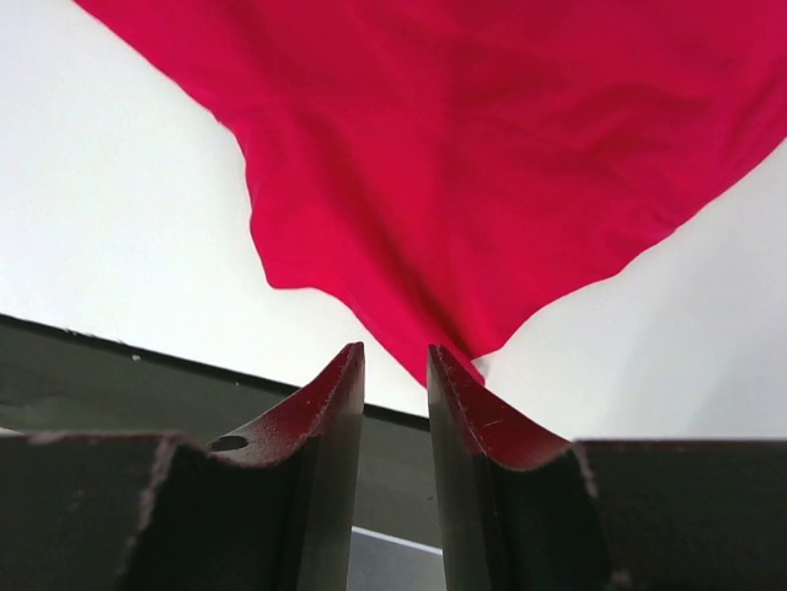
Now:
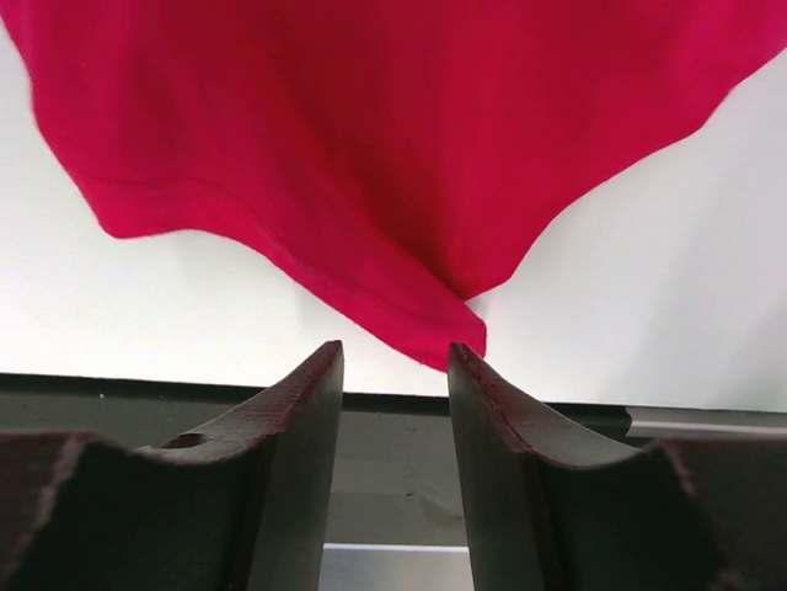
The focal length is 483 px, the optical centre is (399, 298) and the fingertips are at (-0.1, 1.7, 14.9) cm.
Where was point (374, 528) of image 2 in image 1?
[403, 527]
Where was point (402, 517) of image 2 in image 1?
[424, 519]
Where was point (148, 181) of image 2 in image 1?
[297, 262]
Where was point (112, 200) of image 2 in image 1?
[276, 268]
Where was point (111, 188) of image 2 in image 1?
[277, 264]
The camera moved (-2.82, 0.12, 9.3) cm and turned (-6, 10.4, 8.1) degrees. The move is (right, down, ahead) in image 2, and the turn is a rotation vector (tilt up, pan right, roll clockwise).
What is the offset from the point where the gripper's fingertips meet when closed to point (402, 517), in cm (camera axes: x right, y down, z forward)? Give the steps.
Match in image 1: (424, 519)
Lens distortion: small
Without the rotation = (424, 519) rotated by (6, -10.4, -8.1) degrees = (363, 461)
Parallax in y = 461 - 517 = -56 px
Pixels from centre = 461 - 298 = 163 px
Depth = (focal length · move down - pixels from centre · move ahead) / parallax = (483 · 0.12 - 163 · 9.3) / (-56) = (57.96 - 1515.9) / (-56) = -1457.94 / (-56) = 26.0 cm
Right of the camera = (x - centre x) · depth / focal length = (402 - 399) · 26.0 / 483 = 0.2 cm
Down from the camera = (y - centre y) · depth / focal length = (517 - 298) · 26.0 / 483 = 11.8 cm
From the fingertips = (right, down, depth) - fingertips = (0.2, 11.8, 26.0) - (-0.1, 1.7, 14.9) = (0.3, 10.1, 11.1) cm
If I closed now, would that point be between the fingertips? no
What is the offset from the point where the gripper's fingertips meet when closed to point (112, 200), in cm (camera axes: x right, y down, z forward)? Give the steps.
Match in image 1: (276, 268)
Lens distortion: small
Without the rotation = (276, 268) rotated by (6, -10.4, -8.1) degrees = (168, 239)
Parallax in x = 168 - 112 = 56 px
Pixels from centre = 168 - 399 = -231 px
Depth = (focal length · move right - pixels from centre · move ahead) / parallax = (483 · (-2.82) - (-231) · 9.3) / 56 = (-1362.06 - (-2148.3)) / 56 = 786.24 / 56 = 14.0 cm
Right of the camera = (x - centre x) · depth / focal length = (112 - 399) · 14.0 / 483 = -8.3 cm
Down from the camera = (y - centre y) · depth / focal length = (200 - 298) · 14.0 / 483 = -2.8 cm
From the fingertips = (right, down, depth) - fingertips = (-8.3, -2.8, 14.0) - (-0.1, 1.7, 14.9) = (-8.2, -4.5, -0.9) cm
If I closed now, would that point be between the fingertips? no
